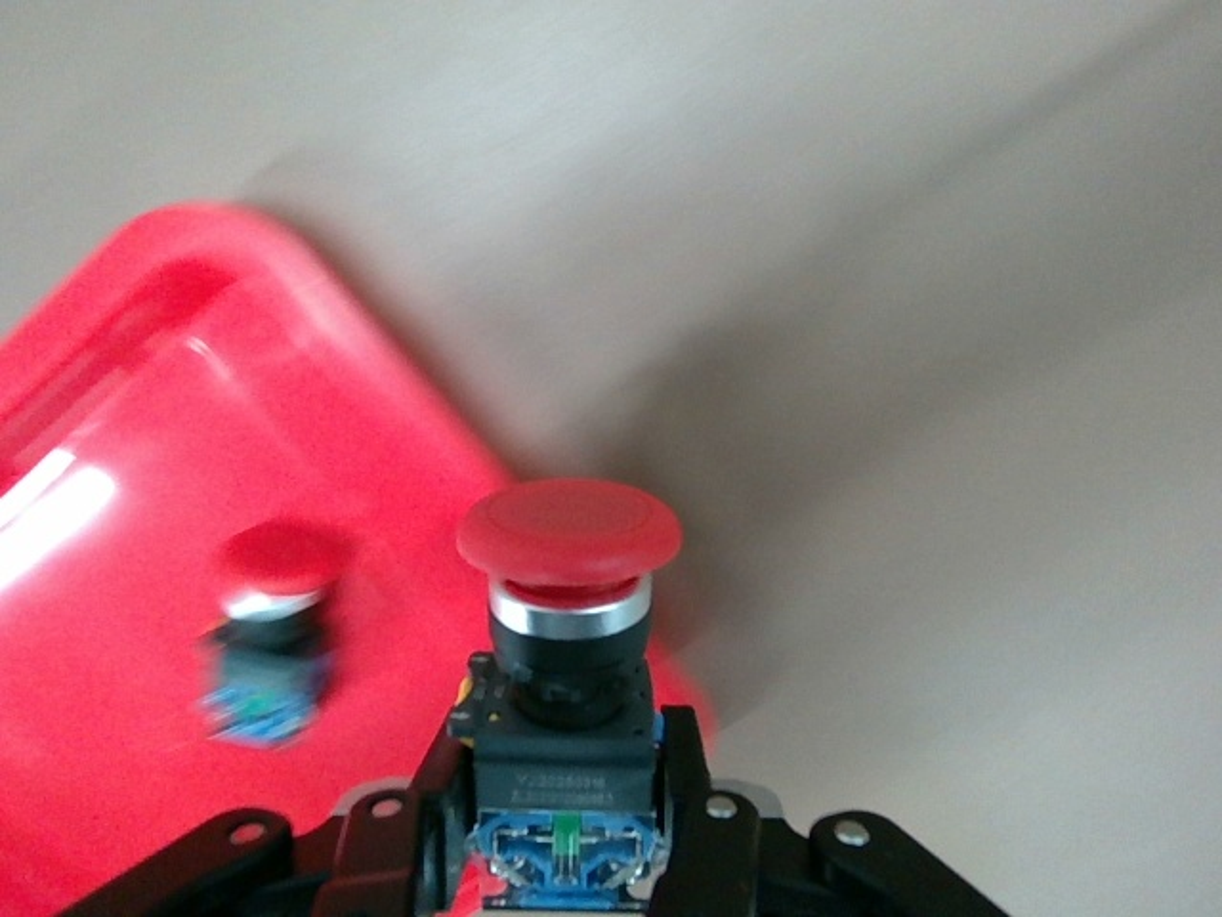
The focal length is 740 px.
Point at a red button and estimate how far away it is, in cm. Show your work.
Position in the image: (562, 530)
Opposite edges: (459, 533), (680, 533)
Size in pixels = 680 − 459 = 221 px
Actual size ≈ 4.1 cm
Depth = focal length × actual size / size in pixels = 740 × 4.1 / 221 = 13.7 cm
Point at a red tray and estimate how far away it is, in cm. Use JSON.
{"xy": [201, 390], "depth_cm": 25.2}
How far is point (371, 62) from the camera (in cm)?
21.6
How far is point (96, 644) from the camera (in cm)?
29.0
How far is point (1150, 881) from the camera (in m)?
0.336
